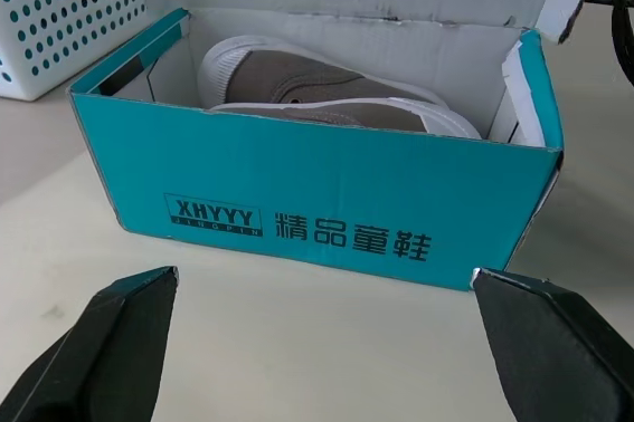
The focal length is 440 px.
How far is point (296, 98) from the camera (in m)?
0.24
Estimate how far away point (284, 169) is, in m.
0.17
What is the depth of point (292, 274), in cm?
20.7
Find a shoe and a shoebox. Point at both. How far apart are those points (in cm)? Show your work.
Shoe: at (385, 114), depth ≈ 20.1 cm
Shoebox: at (425, 209), depth ≈ 17.1 cm
Difference in the image plane ≈ 4.8 cm
Depth difference = 20.1 − 17.1 = 3.0 cm
Distance = √(difference in the image plane² + depth difference²) = √(4.8² + 3.0²) = 5.7 cm
